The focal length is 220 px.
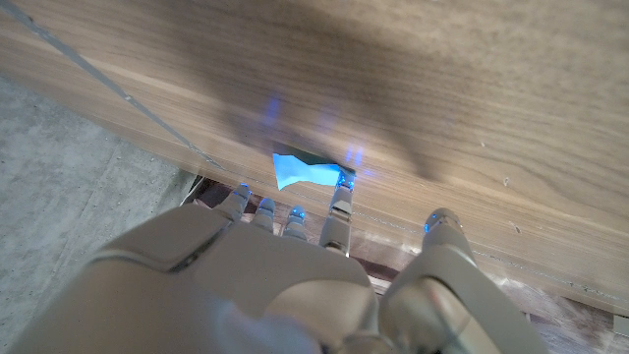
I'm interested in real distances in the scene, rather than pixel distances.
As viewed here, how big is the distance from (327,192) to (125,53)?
232mm

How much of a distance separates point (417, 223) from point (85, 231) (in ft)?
2.064

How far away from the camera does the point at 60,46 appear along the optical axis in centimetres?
14.7

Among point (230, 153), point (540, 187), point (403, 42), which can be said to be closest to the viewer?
point (403, 42)

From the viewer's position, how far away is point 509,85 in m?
0.071

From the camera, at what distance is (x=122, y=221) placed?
52.4 cm

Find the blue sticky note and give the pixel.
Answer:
(306,169)

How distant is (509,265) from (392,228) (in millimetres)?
219

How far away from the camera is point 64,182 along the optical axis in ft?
1.249

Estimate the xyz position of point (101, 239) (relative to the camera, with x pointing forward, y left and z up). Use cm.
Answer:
(48.4, 48.1, -11.2)

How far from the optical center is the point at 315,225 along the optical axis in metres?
0.641

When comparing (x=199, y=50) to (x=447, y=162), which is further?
(x=447, y=162)

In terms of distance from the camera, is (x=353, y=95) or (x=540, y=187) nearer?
(x=353, y=95)

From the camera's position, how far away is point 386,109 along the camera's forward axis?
0.333 feet

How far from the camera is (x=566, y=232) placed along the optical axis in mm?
171

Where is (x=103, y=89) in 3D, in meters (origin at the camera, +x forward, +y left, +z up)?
(0.201, 0.198, 0.081)

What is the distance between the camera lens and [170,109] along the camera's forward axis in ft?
0.640
